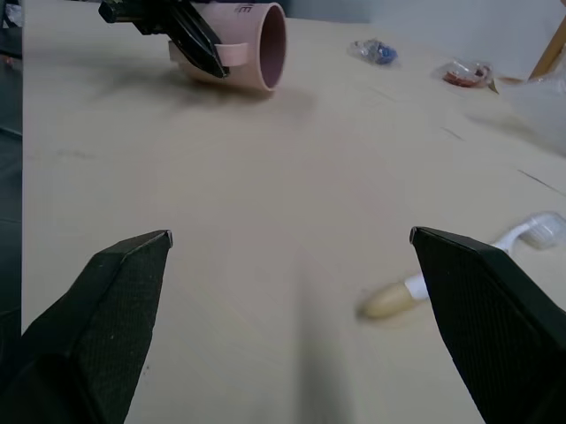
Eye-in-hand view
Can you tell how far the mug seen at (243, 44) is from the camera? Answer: Approx. 30cm.
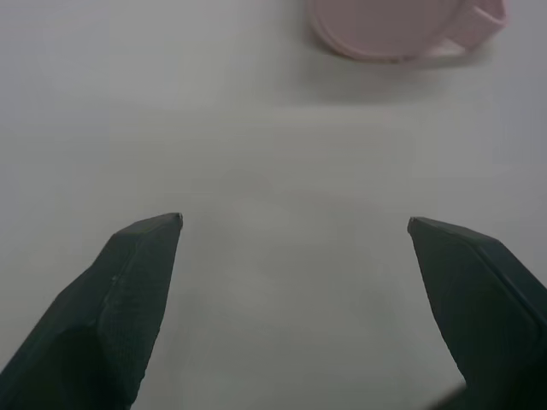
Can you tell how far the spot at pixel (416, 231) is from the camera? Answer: Approx. 10cm.
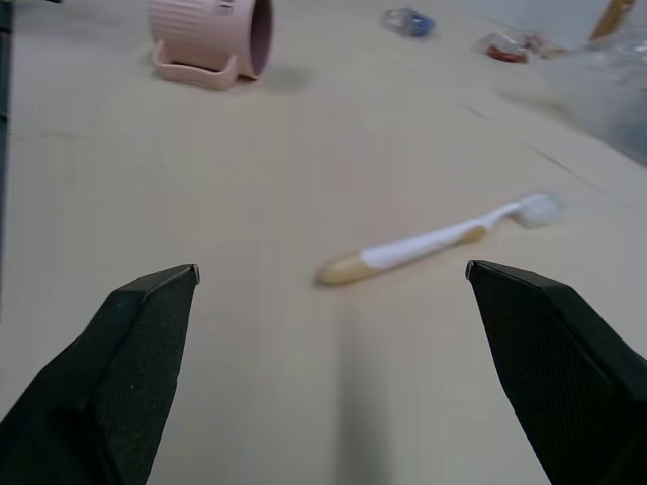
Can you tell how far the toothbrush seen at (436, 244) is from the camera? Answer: Approx. 22cm.
